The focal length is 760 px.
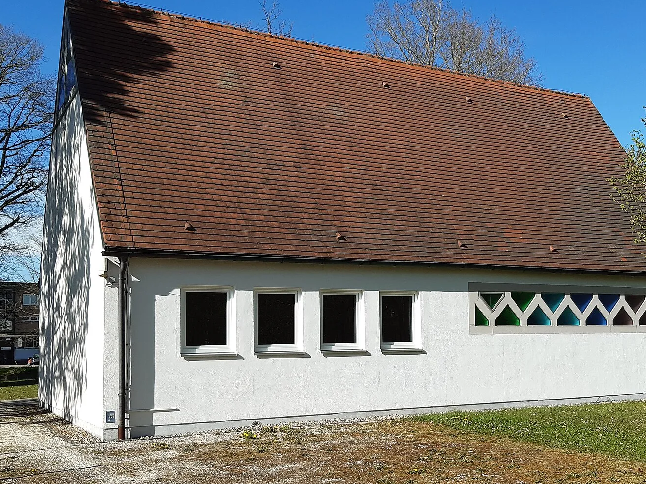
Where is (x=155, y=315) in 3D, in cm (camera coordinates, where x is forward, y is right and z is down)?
(1267, -273, 122)

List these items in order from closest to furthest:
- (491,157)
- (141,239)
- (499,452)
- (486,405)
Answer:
1. (499,452)
2. (141,239)
3. (486,405)
4. (491,157)

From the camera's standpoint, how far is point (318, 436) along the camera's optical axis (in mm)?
12301

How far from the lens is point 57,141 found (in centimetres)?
1786

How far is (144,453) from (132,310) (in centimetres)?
248

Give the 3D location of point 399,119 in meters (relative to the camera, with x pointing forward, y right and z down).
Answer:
(17.97, 1.82, -2.86)

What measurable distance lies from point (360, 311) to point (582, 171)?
837 centimetres

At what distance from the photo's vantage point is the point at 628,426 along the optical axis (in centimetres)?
1269

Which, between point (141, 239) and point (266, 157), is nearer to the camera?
point (141, 239)

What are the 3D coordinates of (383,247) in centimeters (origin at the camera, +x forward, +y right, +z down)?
(1459, 117, 10)

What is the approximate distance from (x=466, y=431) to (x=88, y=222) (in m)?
7.60

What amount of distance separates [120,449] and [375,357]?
4.97 metres

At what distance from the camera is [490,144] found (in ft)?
60.9

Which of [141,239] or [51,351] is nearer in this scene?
[141,239]

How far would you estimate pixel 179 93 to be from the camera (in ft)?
51.1

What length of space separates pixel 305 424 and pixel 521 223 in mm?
6749

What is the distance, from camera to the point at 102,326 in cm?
1250

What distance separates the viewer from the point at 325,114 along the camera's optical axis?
17.0m

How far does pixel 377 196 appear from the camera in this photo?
1565cm

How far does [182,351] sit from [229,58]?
7.26 metres

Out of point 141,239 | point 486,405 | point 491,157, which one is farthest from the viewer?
point 491,157

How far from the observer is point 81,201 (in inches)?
581

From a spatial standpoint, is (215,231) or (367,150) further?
(367,150)
